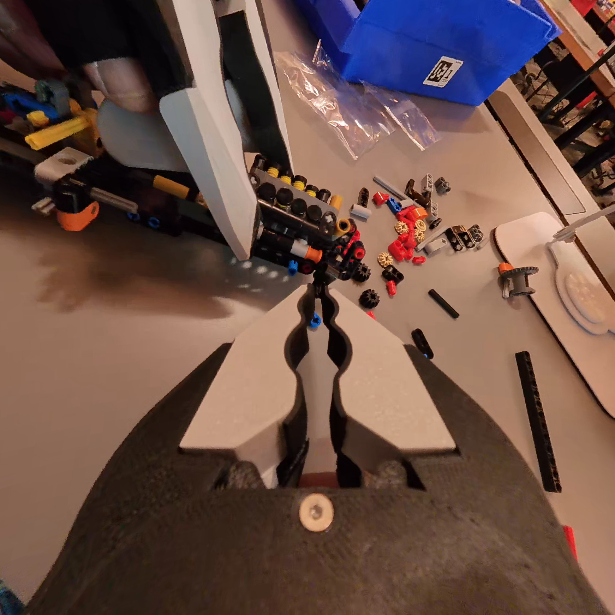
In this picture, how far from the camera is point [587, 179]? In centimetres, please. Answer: About 298.8 centimetres.
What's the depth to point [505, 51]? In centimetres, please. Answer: About 33.3 centimetres.
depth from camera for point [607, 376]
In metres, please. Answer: About 0.271 metres.
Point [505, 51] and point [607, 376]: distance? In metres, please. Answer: About 0.381 metres.
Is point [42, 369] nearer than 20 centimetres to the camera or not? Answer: Yes.
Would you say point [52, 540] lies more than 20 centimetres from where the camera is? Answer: No.
